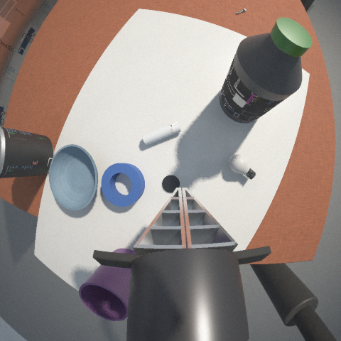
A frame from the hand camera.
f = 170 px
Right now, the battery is 4 inches from the gripper tips.
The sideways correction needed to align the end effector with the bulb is 3 inches to the right.
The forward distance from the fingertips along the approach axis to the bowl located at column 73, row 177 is 3 inches.
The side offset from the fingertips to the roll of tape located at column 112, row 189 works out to 4 inches to the left.
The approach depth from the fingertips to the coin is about 2 inches.
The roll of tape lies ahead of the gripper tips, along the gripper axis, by 2 inches.
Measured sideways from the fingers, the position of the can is 9 inches to the left.
